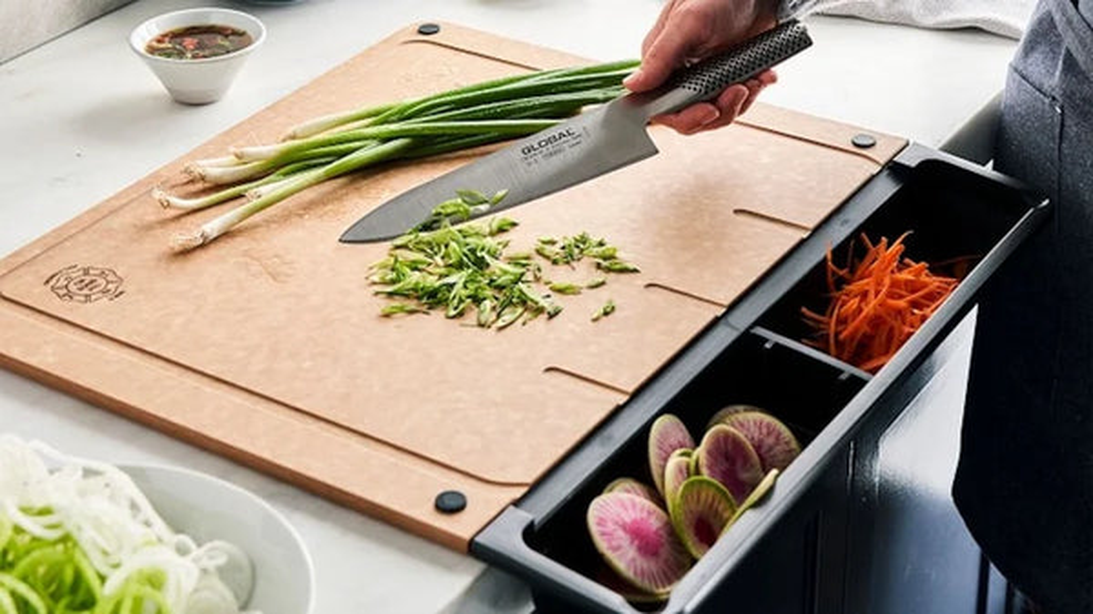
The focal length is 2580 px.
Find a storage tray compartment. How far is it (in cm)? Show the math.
Location: (928, 232)
Opposite edges: (758, 323), (1013, 190)
Apparent span = √((1013 - 758)² + (323 - 190)²) = 288 px
True span ≈ 18.7 cm
Distance from the camera = focal length × true span / apparent span = 2580 × 18.7 / 288 = 167.5 cm
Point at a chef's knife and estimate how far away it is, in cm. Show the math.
Location: (582, 141)
Opposite edges: (341, 239), (807, 39)
Apparent span = √((807 - 341)² + (239 - 39)²) = 507 px
True span ≈ 32.7 cm
Distance from the camera = focal length × true span / apparent span = 2580 × 32.7 / 507 = 166.4 cm
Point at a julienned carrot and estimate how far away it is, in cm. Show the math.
Location: (875, 303)
Opposite edges: (820, 348), (924, 263)
Apparent span = √((924 - 820)² + (348 - 263)²) = 134 px
True span ≈ 8.3 cm
Distance from the camera = focal length × true span / apparent span = 2580 × 8.3 / 134 = 159.8 cm
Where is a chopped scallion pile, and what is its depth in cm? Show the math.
Location: (483, 268)
Opposite edges: (372, 266), (636, 270)
Apparent span = √((636 - 372)² + (270 - 266)²) = 264 px
True span ≈ 16.1 cm
Distance from the camera = focal length × true span / apparent span = 2580 × 16.1 / 264 = 157.3 cm
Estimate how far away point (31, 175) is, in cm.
172.0
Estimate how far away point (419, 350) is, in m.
1.512
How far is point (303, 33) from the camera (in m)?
1.911
